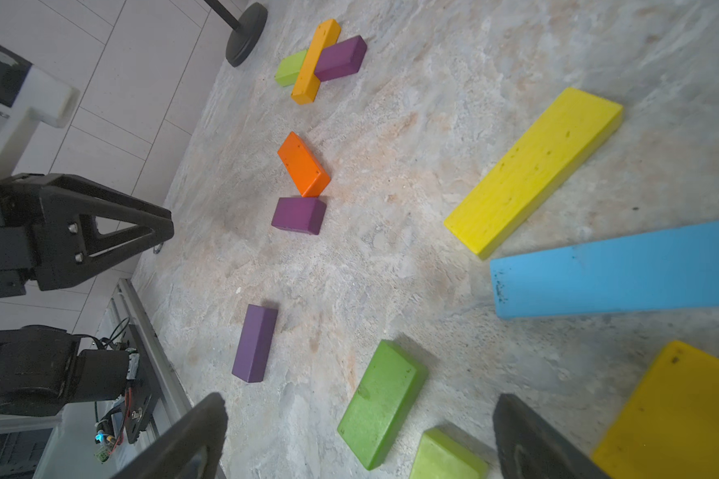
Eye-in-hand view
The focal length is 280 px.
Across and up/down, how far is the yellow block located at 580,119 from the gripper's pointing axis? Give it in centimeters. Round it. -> right by 11 centimeters, then up by 8 centimeters
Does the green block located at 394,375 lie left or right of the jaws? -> right
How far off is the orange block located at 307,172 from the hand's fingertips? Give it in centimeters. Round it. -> 22 centimeters
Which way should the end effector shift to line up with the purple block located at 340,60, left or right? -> left
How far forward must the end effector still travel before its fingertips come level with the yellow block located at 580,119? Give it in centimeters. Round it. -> 9 centimeters
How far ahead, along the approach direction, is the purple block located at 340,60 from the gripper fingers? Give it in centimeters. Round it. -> 28 centimeters
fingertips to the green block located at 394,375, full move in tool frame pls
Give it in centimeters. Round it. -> right by 2 centimeters, then down by 5 centimeters, then forward by 5 centimeters
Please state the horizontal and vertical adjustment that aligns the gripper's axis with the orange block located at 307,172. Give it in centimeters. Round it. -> left by 5 centimeters, then up by 3 centimeters
